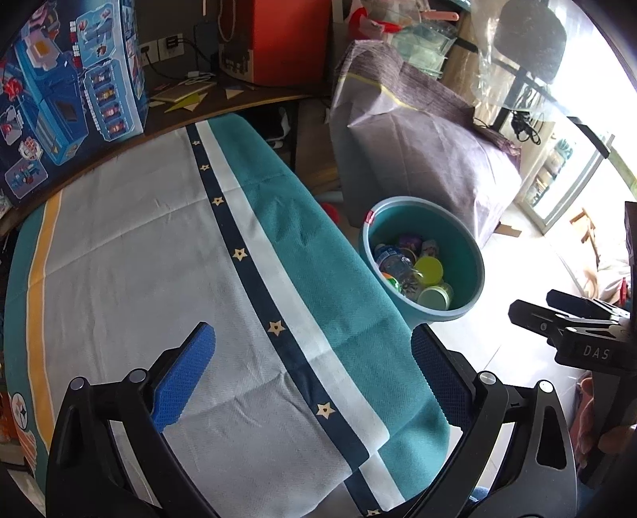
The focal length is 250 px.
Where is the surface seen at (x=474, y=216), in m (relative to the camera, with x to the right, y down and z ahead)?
(0.324, -0.083, 0.401)

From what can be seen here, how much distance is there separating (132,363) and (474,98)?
1301mm

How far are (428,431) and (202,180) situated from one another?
0.446 metres

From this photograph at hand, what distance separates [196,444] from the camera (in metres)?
0.150

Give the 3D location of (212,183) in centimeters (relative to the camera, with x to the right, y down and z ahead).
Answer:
(-13.9, -10.7, 31.3)

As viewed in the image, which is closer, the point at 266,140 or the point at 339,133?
the point at 339,133

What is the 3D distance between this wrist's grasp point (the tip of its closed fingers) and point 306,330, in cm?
9.7

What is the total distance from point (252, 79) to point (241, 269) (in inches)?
19.13

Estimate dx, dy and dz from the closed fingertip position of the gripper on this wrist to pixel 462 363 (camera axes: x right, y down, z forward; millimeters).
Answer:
(56, 4, -59)

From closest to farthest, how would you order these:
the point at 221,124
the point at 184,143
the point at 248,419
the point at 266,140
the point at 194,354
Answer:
the point at 194,354 → the point at 248,419 → the point at 184,143 → the point at 221,124 → the point at 266,140

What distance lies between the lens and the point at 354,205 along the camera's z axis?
62.3cm

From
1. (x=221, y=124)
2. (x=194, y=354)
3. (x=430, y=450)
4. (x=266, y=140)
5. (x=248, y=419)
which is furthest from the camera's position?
(x=266, y=140)

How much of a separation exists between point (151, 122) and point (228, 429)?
0.570m

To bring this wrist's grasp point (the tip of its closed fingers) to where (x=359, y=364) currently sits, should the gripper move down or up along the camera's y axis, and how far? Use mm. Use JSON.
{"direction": "down", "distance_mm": 64}

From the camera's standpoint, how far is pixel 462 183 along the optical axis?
0.413m

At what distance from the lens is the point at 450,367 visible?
71 mm

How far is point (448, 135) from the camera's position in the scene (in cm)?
46.3

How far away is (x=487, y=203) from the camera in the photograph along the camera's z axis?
421 millimetres

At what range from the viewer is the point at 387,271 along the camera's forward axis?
1.316 feet

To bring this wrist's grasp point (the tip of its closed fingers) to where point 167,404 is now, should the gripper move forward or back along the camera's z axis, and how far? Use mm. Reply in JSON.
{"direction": "back", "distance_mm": 70}

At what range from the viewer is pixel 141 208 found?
11.10 inches

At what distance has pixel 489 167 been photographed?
44.6 centimetres

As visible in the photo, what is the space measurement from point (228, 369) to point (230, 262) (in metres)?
0.112

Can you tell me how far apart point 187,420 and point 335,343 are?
0.159 m

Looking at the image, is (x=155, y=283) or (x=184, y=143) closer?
(x=155, y=283)

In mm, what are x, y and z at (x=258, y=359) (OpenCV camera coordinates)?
(-46, 90, 202)

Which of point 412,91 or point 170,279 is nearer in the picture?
point 170,279
